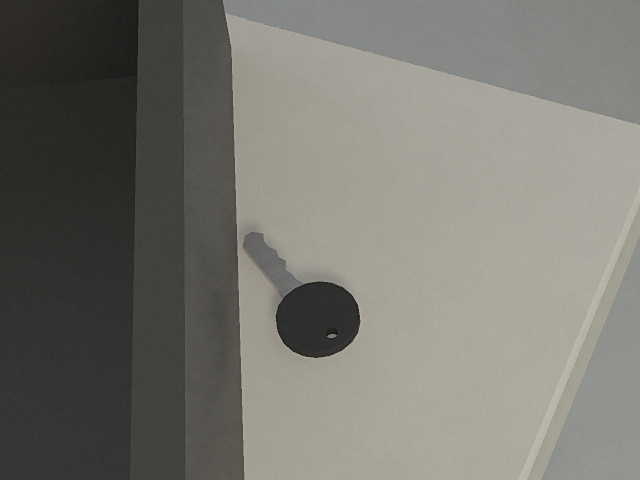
further back: point (623, 50) or point (253, 321) ... point (623, 50)
further back: point (152, 298) or point (122, 354) ... point (122, 354)
camera depth of the key at (306, 305) ... 51.6 cm
point (290, 41) z distance from camera ... 59.1 cm
point (126, 300) observed depth ... 52.4 cm
